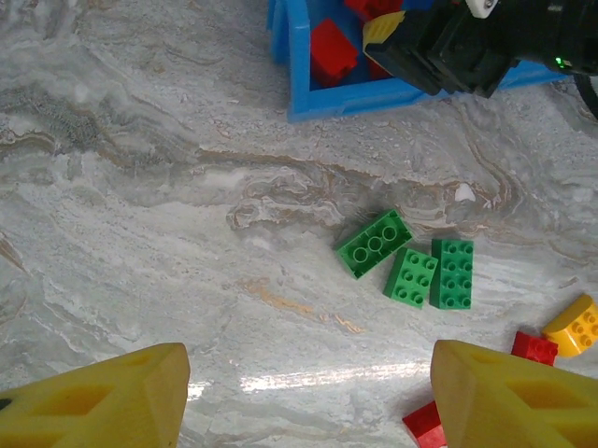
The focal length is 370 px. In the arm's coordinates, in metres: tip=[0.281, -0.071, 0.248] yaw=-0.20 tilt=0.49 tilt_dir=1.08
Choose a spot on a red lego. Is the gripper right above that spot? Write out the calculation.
Red lego: at (334, 55)
Where the gripper would land: (268, 270)
Offset right in the picture ≈ 0.053 m
Offset up in the picture ≈ 0.178 m
Picture right, in the arm's axes = (cos(yaw), sin(yaw)) = (cos(-0.20), sin(-0.20)) = (0.980, -0.199)
Picture up, in the arm's axes = (-sin(yaw), cos(yaw)) = (0.199, 0.980)
Move = offset right · picture right + offset up · picture up = 0.053 · (0.980, -0.199) + 0.178 · (0.199, 0.980) = (0.087, 0.164) m
New position = tip + move = (0.281, -0.071) + (0.087, 0.164) = (0.368, 0.093) m
Distance to move = √(0.087² + 0.164²) = 0.186 m
Lined up (within 0.02 m)? 0.186 ≥ 0.02, so no
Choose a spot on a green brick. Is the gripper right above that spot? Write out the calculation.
Green brick: at (380, 238)
Where the gripper would land: (268, 270)
Offset right in the picture ≈ 0.096 m
Offset up in the picture ≈ 0.028 m
Picture right, in the arm's axes = (cos(yaw), sin(yaw)) = (cos(-0.20), sin(-0.20)) = (0.980, -0.199)
Picture up, in the arm's axes = (-sin(yaw), cos(yaw)) = (0.199, 0.980)
Move = offset right · picture right + offset up · picture up = 0.096 · (0.980, -0.199) + 0.028 · (0.199, 0.980) = (0.100, 0.008) m
New position = tip + move = (0.281, -0.071) + (0.100, 0.008) = (0.381, -0.063) m
Distance to move = √(0.100² + 0.008²) = 0.100 m
Lined up (within 0.02 m)? 0.100 ≥ 0.02, so no
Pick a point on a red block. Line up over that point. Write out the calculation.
Red block: at (534, 349)
Where the gripper would land: (268, 270)
Offset right in the picture ≈ 0.254 m
Offset up in the picture ≈ -0.080 m
Picture right, in the arm's axes = (cos(yaw), sin(yaw)) = (cos(-0.20), sin(-0.20)) = (0.980, -0.199)
Picture up, in the arm's axes = (-sin(yaw), cos(yaw)) = (0.199, 0.980)
Move = offset right · picture right + offset up · picture up = 0.254 · (0.980, -0.199) + (-0.080) · (0.199, 0.980) = (0.233, -0.129) m
New position = tip + move = (0.281, -0.071) + (0.233, -0.129) = (0.514, -0.200) m
Distance to move = √(0.233² + (-0.129)²) = 0.266 m
Lined up before moving (within 0.02 m)? 0.266 ≥ 0.02, so no
